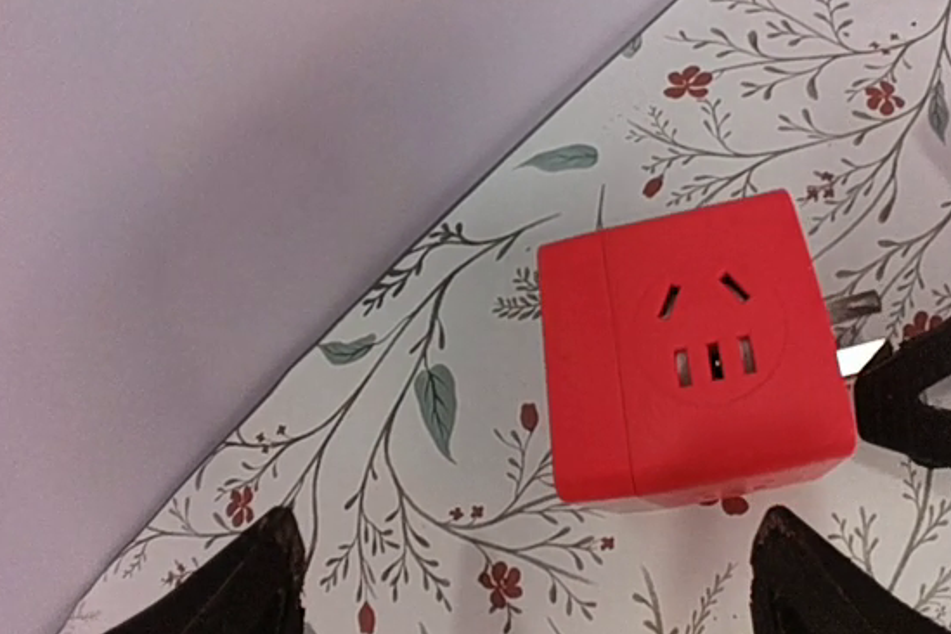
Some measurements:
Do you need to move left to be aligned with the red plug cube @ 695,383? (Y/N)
N.
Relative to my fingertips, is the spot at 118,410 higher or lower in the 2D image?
Higher.
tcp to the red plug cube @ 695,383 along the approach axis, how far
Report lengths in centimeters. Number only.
2.5
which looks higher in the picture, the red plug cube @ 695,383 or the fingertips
The red plug cube @ 695,383.
